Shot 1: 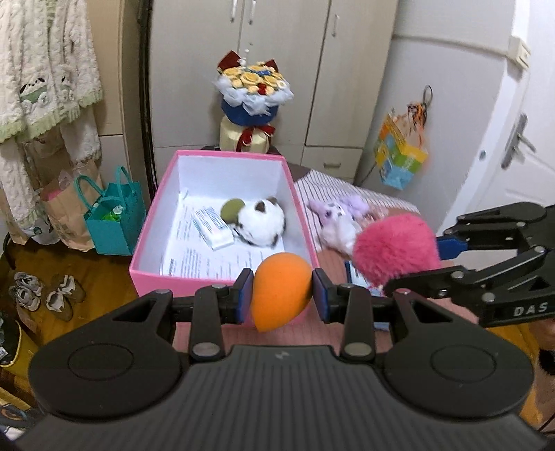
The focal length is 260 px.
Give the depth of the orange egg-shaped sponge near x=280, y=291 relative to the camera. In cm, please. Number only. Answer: 13.3
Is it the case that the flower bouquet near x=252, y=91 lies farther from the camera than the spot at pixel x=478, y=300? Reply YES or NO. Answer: YES
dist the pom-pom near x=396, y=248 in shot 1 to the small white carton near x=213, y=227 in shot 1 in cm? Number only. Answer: 32.8
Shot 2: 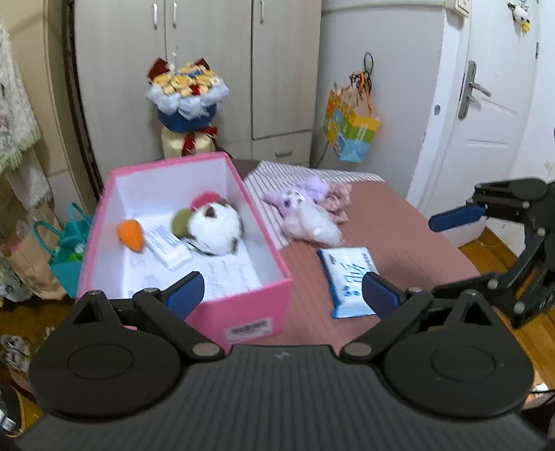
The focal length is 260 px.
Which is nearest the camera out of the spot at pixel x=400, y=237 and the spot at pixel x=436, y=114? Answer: spot at pixel x=400, y=237
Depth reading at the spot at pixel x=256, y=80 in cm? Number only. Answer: 100.6
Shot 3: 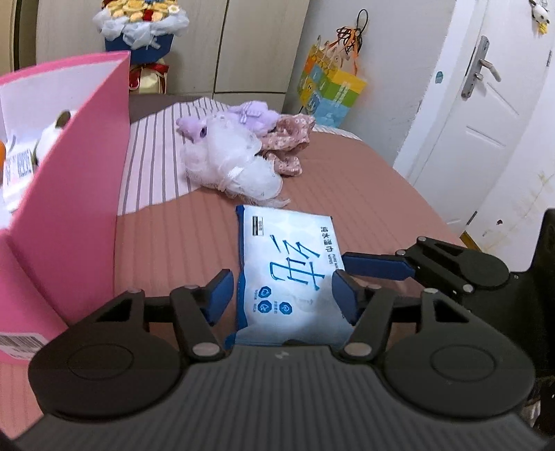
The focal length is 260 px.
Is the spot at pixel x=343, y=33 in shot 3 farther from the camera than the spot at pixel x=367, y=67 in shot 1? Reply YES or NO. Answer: NO
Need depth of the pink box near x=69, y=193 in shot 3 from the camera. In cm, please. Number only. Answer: 8.0
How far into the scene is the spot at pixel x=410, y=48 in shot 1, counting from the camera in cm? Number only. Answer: 88.4
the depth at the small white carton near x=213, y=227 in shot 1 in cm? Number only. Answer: 42.1
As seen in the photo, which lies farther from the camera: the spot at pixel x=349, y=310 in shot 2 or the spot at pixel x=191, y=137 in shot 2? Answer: spot at pixel x=191, y=137 in shot 2
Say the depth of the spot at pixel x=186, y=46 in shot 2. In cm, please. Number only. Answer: 78.3
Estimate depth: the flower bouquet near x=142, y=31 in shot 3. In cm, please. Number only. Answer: 43.4
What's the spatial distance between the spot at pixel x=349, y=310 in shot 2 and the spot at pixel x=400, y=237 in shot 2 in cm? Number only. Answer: 21.0
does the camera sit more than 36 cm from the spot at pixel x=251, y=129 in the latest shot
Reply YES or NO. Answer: NO
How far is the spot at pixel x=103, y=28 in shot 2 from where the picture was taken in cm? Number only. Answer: 57.0
